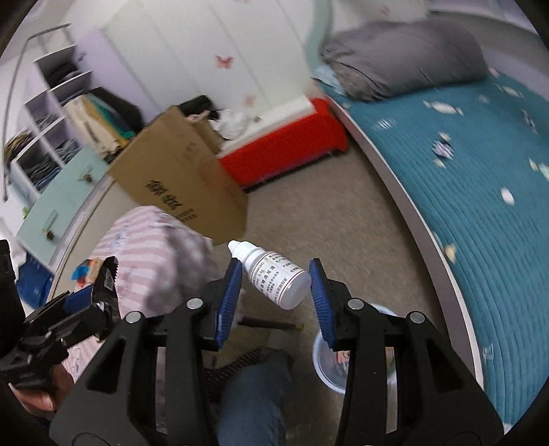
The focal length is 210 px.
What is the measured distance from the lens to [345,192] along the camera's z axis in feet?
3.698

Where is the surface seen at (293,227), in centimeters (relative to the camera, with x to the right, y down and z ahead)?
(9.4, 8.7, 114.6)

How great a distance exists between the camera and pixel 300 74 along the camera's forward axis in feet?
4.092

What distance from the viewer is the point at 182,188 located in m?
1.037

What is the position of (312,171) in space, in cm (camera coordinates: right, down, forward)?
(24.1, -26.9, 138.2)

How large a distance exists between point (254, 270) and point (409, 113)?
0.837 metres

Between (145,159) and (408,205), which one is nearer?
(408,205)

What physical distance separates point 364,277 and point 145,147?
113.2cm

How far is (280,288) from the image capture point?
0.106 metres

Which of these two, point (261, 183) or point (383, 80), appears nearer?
point (383, 80)

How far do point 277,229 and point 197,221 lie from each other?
46.9 centimetres

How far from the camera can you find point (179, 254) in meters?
0.279

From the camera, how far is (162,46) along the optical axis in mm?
992

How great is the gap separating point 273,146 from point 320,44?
0.795 meters

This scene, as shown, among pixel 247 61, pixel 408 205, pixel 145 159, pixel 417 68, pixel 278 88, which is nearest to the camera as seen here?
pixel 408 205

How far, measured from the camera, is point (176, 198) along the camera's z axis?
3.499ft

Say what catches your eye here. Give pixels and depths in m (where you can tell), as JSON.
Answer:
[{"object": "small white bottle", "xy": [278, 278], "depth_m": 0.108}, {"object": "cardboard box", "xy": [181, 185], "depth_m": 1.020}, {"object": "bin", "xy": [324, 360], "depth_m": 0.478}, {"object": "jeans-clad leg", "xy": [254, 401]}]

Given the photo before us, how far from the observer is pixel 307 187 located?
1.302 metres
